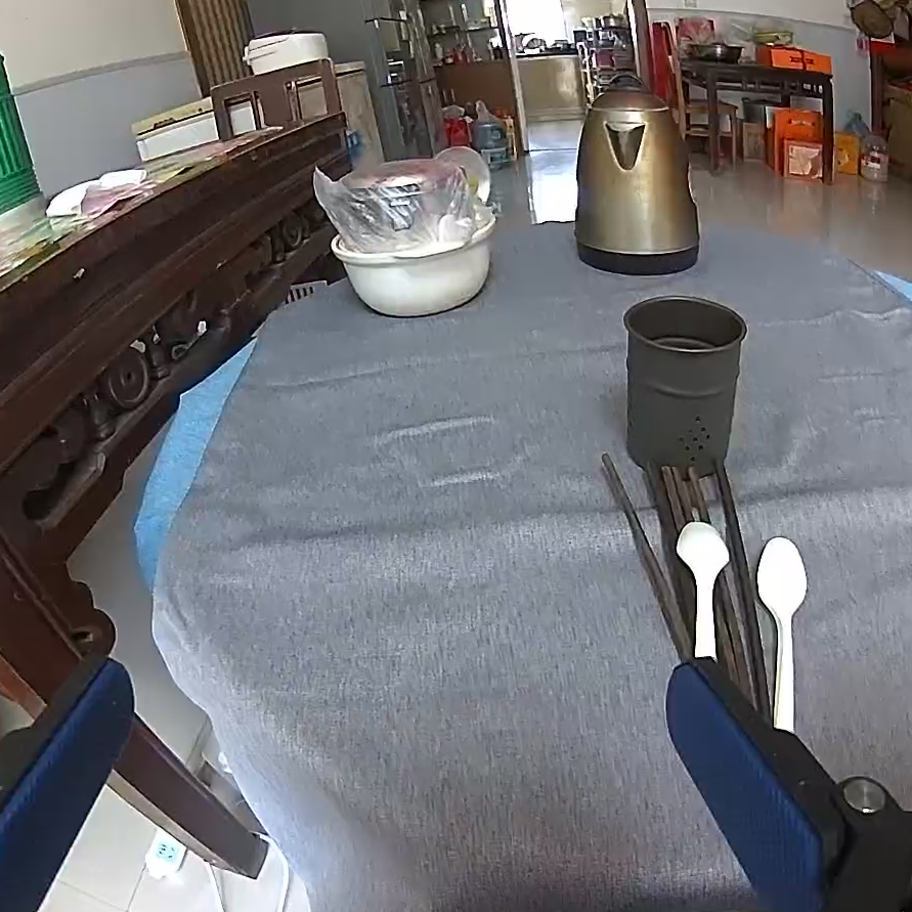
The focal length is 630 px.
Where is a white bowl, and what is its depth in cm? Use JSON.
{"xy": [416, 271], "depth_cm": 63.9}
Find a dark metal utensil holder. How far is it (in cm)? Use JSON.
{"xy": [685, 384], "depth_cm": 37.0}
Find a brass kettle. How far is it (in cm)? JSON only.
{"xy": [636, 189], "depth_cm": 62.5}
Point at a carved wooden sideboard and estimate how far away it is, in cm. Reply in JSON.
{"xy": [9, 353], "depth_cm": 40.5}
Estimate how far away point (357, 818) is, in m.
0.267
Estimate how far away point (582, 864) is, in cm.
22.9
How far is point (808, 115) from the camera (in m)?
2.792
